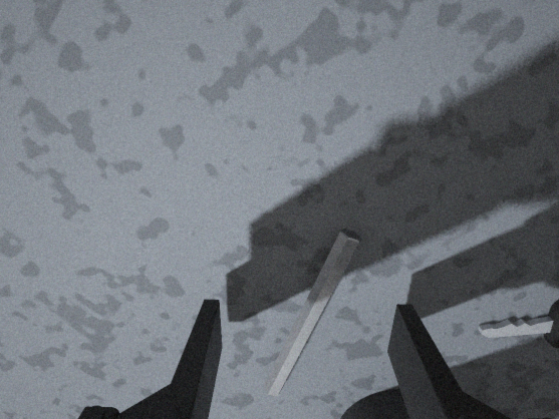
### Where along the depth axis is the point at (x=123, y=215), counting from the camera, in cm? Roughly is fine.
11 cm or so.

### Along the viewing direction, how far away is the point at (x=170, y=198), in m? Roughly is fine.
It's about 0.11 m away.

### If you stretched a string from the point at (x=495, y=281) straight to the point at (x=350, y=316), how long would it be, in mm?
My estimate is 51 mm.

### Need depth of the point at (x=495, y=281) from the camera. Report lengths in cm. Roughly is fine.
12 cm from the camera.

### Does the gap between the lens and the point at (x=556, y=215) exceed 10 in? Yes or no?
no

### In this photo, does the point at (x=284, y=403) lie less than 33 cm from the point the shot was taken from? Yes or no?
yes

